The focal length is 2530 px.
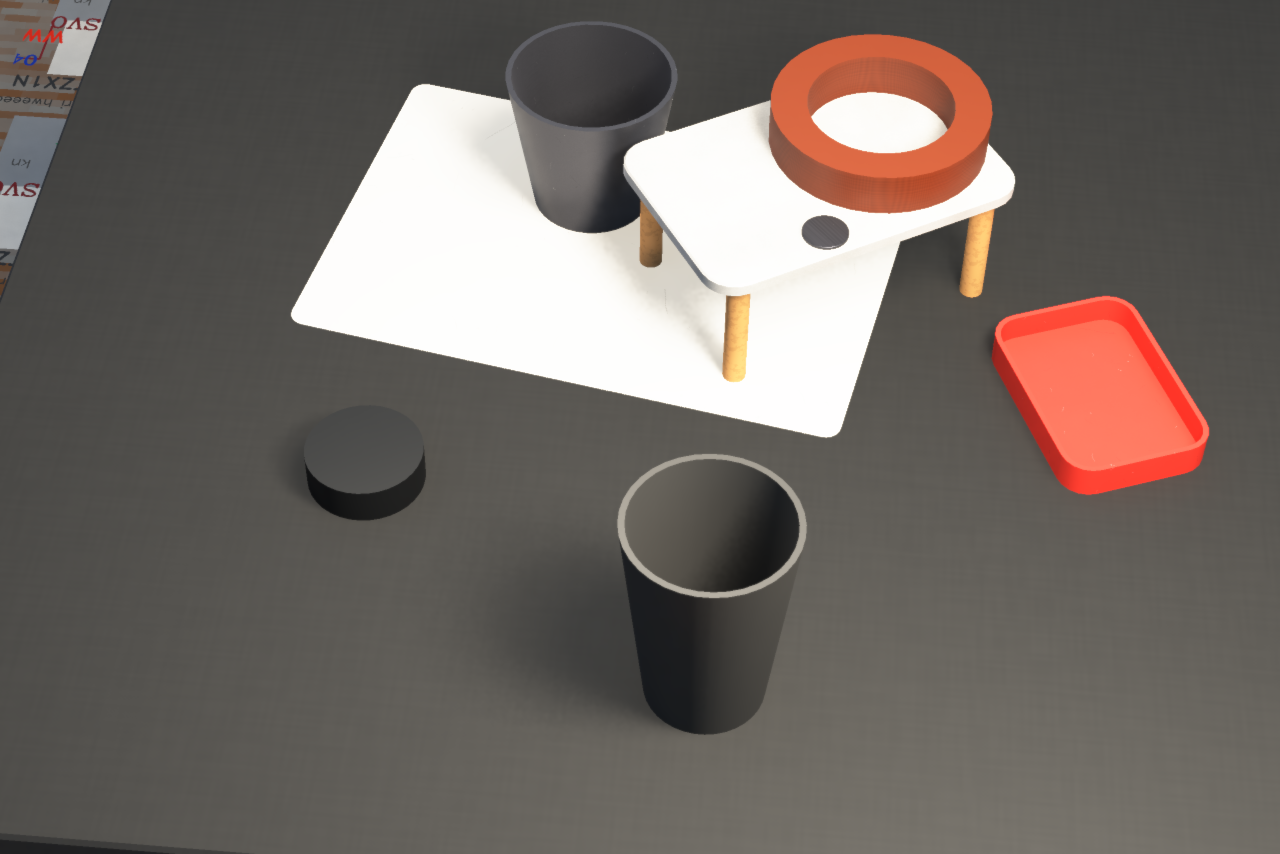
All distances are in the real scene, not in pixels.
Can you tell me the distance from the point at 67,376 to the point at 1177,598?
0.566 m

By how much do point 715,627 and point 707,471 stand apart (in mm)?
76

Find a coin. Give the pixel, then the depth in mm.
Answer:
(825, 232), 1260 mm

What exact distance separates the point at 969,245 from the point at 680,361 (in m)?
0.163

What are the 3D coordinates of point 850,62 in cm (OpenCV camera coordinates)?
(11.0, -19.0, 131.9)

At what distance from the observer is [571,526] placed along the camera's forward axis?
1.230 metres

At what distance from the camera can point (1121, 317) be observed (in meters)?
1.320

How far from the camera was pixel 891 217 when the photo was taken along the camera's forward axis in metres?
1.271

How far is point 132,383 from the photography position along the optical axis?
1291mm

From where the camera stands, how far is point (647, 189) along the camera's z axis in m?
1.283

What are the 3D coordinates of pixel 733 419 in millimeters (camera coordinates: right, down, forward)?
(47, -4, 1279)

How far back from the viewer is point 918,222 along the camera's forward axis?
4.162ft

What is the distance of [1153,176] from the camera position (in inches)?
55.42

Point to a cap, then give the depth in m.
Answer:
(365,462), 1.229 m

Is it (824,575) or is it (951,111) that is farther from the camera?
(951,111)

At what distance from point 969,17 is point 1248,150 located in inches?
7.41

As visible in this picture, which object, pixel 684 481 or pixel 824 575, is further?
pixel 824 575

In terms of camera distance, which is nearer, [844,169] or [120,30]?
[844,169]

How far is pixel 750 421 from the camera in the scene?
1.278m
